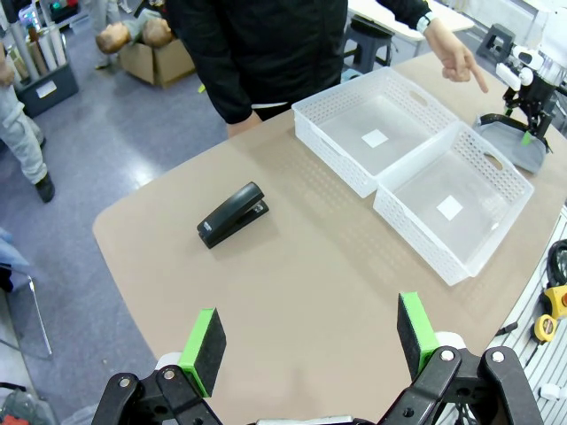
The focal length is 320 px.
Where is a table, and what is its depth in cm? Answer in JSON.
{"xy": [310, 266], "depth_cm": 48.7}
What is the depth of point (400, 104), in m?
0.69
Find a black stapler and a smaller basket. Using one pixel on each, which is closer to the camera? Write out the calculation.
Black stapler: at (232, 215), depth ~ 47.5 cm
Smaller basket: at (337, 146), depth ~ 52.3 cm
Compare the depths: 47.5 < 52.3
Closer to the camera: black stapler
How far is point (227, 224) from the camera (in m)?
0.48
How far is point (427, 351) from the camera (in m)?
0.10
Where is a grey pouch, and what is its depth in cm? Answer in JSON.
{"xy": [522, 149], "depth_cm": 61.6}
